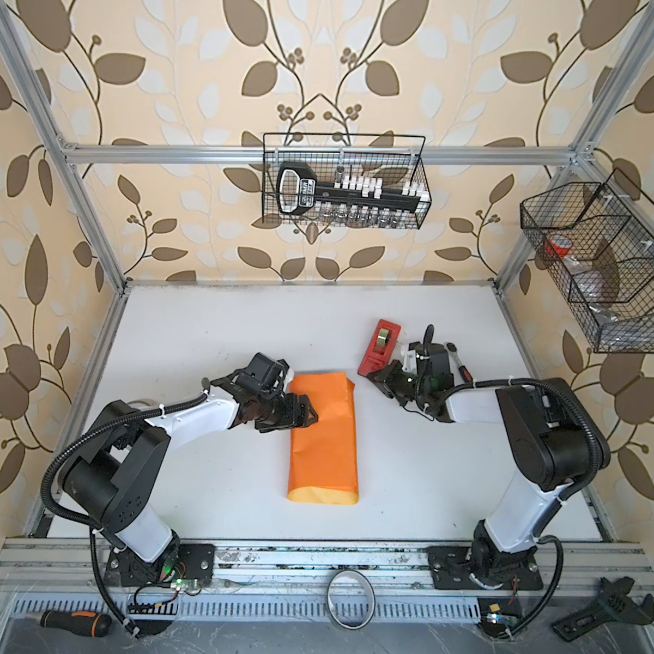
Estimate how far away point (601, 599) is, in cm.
71.6
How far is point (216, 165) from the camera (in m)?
0.973
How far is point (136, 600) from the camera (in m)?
0.727
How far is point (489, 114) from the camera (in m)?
0.872
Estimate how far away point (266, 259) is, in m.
1.197
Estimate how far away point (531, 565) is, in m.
0.750
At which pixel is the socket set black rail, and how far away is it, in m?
(298, 192), 0.858 m
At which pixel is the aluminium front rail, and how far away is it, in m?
(278, 581), 0.742 m
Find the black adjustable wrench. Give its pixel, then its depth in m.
(615, 604), 0.707 m
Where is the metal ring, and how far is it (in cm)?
(372, 587), 74.2 cm
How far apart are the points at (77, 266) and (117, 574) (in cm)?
73.1
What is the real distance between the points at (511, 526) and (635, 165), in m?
0.734
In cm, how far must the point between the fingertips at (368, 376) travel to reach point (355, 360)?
7.5
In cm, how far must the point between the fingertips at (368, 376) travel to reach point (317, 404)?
16.9
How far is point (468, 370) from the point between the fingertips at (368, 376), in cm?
26.2
